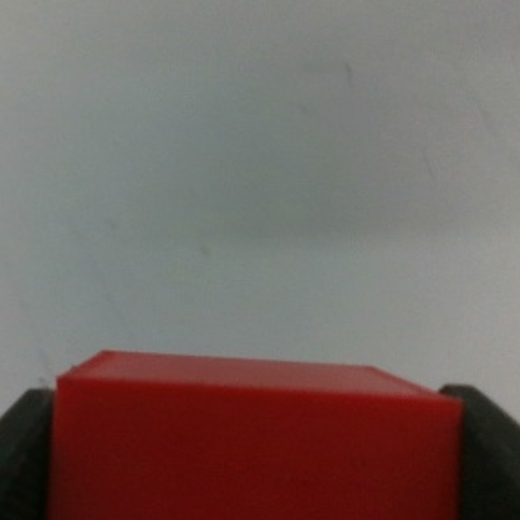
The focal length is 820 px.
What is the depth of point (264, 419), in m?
0.099
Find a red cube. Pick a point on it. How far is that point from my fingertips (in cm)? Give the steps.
Where the fingertips would meet: at (240, 456), depth ≈ 11.9 cm
Red cube: at (253, 463), depth ≈ 9.8 cm
Forward = object depth - fingertip depth = 9.8 - 11.9 = -2.1 cm
Right of the fingertips ≈ 0.0 cm
Down from the fingertips ≈ -0.5 cm
Distance = √(forward² + right² + down²) = √((-2.1)² + 0.0² + (-0.5)²) = 2.2 cm
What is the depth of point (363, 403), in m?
0.101
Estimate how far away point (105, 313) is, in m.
0.236
